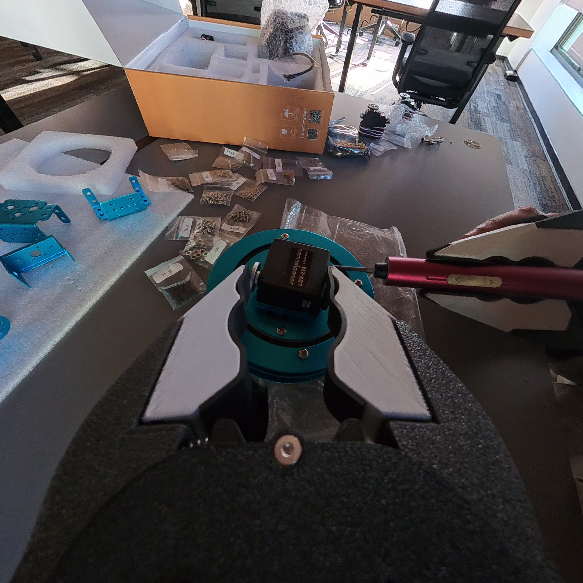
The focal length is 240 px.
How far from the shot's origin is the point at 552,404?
0.23 meters

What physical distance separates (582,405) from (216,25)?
0.84 m

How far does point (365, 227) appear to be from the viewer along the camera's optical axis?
32.8cm

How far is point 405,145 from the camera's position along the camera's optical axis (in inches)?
18.46

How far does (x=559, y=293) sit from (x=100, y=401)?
0.755 feet

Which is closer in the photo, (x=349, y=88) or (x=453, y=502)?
(x=453, y=502)

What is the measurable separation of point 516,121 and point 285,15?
11.926 ft

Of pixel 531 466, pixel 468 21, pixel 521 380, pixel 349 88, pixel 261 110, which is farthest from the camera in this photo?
pixel 349 88

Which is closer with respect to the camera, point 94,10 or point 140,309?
point 140,309

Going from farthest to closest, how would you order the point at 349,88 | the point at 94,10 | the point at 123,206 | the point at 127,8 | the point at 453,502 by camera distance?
the point at 349,88, the point at 127,8, the point at 94,10, the point at 123,206, the point at 453,502

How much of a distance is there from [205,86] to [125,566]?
45.4 cm

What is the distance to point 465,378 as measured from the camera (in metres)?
0.23

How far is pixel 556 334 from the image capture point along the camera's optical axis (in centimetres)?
16.7

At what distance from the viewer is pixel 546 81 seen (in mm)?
2825

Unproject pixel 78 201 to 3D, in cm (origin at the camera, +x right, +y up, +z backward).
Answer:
(-25.5, 10.8, -29.3)

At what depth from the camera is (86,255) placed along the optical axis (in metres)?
0.25

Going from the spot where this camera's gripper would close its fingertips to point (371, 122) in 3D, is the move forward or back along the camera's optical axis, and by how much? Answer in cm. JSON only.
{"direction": "forward", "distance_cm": 30.3}

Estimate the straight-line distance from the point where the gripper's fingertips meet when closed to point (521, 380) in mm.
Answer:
259

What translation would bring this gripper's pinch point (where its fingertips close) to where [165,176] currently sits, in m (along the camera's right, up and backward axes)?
(-0.177, 0.147, -0.192)

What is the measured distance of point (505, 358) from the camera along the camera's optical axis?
0.815 ft

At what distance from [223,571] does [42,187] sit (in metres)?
0.41

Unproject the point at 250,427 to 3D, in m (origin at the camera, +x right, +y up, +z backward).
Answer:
(-0.032, -0.105, -0.188)

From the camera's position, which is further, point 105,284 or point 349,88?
point 349,88

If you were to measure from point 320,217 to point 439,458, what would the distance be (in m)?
0.30

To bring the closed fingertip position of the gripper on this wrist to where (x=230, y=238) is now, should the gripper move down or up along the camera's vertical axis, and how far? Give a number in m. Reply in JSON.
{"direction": "up", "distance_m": 0.048}

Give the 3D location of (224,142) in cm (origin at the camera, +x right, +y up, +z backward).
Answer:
(-11.0, 24.4, -40.0)

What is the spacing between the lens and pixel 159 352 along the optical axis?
79 mm
